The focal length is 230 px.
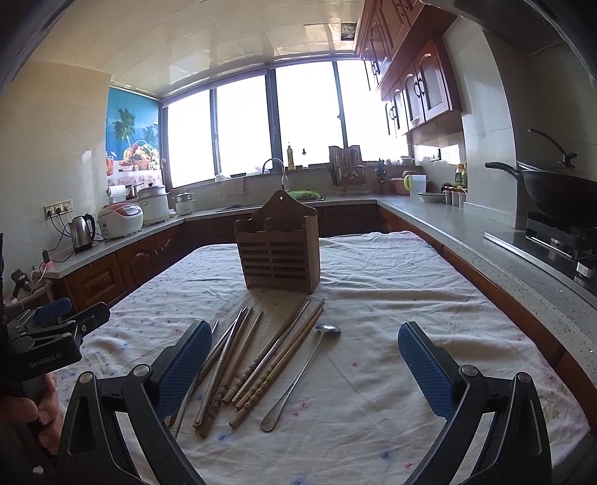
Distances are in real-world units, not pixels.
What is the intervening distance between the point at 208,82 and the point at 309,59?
3.679ft

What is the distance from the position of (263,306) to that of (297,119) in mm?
2107

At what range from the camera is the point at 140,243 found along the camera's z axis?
1142 mm

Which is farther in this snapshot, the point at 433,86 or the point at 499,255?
the point at 433,86

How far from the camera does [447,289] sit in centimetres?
34.7

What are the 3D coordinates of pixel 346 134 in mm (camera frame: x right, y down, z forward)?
(406, -1156, 1940)

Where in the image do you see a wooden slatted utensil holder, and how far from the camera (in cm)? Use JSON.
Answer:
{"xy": [279, 248], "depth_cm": 40.4}

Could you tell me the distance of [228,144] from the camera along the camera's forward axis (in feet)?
6.897

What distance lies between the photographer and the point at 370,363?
232mm

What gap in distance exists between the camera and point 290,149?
73.53 inches

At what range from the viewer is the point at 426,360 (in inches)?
2.97

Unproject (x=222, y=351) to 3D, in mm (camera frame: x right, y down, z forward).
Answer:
(-105, 124, 270)

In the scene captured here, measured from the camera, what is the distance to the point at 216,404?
18.4 cm

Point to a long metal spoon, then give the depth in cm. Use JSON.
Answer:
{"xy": [302, 373], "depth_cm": 23.1}

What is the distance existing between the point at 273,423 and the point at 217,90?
9.118ft

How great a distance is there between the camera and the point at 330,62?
170.6cm

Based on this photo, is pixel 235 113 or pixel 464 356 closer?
pixel 464 356

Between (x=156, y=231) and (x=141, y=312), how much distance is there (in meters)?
1.155

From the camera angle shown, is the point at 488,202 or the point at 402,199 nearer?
the point at 488,202
